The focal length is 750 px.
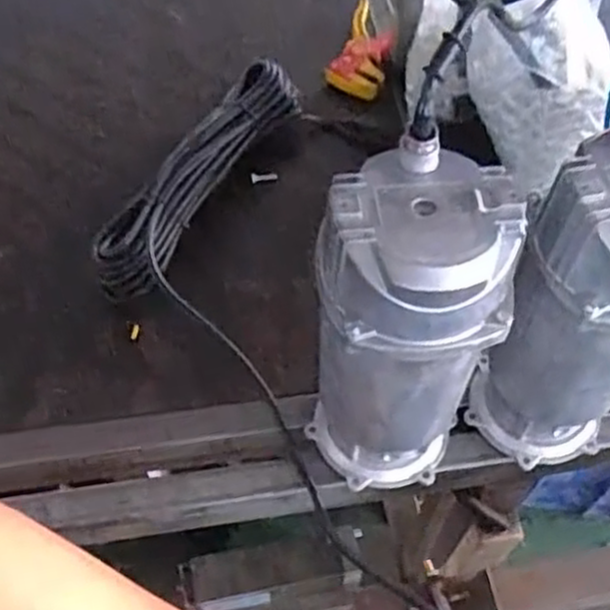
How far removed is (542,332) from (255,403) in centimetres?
28.8

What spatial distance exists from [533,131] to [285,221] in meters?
0.29

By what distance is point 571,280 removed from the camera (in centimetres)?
51.1

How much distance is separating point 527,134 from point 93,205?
58.3cm

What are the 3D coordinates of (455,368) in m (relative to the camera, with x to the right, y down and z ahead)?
(0.107, 0.048, 0.527)

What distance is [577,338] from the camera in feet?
1.82

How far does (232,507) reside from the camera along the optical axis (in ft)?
2.26

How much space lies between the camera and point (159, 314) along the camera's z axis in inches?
30.90

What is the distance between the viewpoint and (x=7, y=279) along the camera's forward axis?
2.671ft

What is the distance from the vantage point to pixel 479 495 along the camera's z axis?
75.7 centimetres

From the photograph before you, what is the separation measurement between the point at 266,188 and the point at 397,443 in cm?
41.4

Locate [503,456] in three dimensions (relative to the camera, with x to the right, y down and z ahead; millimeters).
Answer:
(189, 146, 692)

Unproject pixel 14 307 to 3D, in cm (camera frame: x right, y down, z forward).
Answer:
(-29.6, 1.0, 80.0)

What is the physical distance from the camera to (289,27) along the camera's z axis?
1.18 metres

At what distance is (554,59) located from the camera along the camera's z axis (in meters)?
0.86

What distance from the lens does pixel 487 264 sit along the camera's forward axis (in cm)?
46.1
